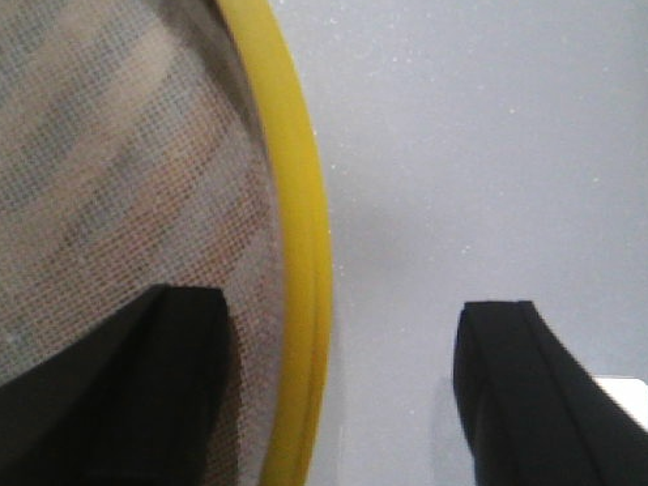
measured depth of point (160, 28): 13.5 centimeters.
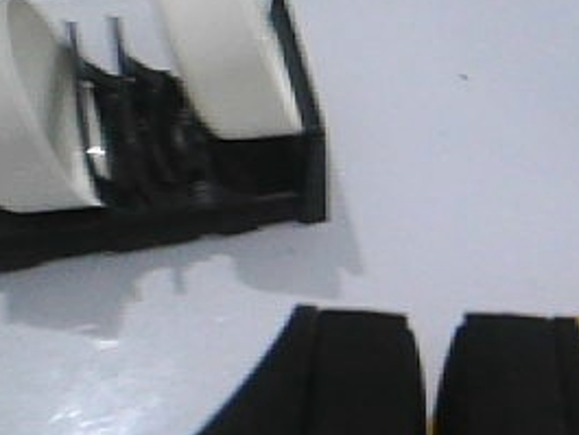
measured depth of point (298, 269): 61.2 centimeters.
